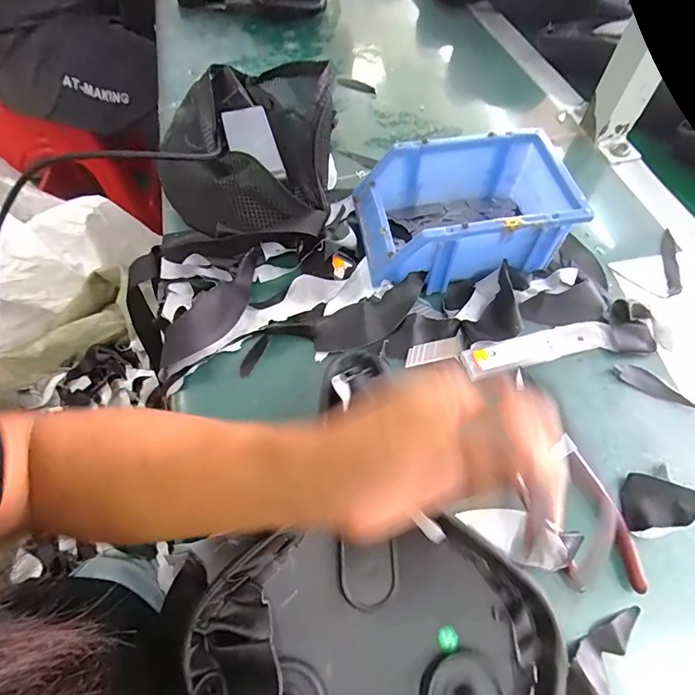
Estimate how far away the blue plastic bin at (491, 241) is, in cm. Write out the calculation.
Edge pixels: (356, 212), (592, 212)
Actual size ≈ 21.7 cm
Size in pixels = 592 − 356 = 236 px
Focal length ≈ 420 px
Distance = focal length × actual size ÷ size in pixels = 420 × 21.7 ÷ 236 = 38.6 cm
